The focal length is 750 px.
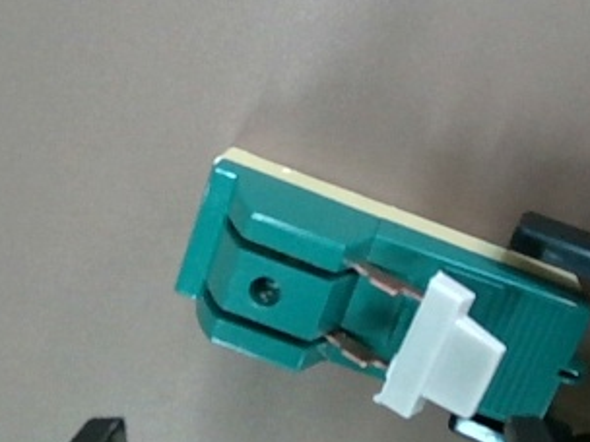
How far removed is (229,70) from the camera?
23.2 centimetres

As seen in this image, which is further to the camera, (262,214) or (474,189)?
(474,189)

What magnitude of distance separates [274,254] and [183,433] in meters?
0.100

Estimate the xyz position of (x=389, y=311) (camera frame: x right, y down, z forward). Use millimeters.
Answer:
(27, 26, 214)

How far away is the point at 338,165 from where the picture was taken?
0.770 feet

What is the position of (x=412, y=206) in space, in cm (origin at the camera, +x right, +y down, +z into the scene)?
(3.7, -0.5, 23.4)

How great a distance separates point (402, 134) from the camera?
8.99 inches

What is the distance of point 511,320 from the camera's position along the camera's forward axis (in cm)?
21.2

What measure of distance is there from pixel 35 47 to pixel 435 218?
137mm

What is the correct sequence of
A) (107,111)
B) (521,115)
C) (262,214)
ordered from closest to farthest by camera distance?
(262,214)
(521,115)
(107,111)

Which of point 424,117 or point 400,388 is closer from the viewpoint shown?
point 400,388

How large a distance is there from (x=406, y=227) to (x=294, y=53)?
2.48 inches

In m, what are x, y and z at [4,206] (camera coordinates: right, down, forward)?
(-0.096, -0.005, 0.259)

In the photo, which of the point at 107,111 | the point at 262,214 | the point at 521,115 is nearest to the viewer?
the point at 262,214

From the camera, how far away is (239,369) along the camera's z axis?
26.0cm

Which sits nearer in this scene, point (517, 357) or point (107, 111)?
point (517, 357)

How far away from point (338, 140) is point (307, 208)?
33 millimetres

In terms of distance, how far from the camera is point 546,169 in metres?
0.223

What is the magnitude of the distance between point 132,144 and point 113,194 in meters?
0.018

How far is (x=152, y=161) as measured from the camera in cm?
24.5

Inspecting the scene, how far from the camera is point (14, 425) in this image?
28.3 cm

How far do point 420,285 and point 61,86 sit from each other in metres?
0.130

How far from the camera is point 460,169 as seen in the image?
0.228m
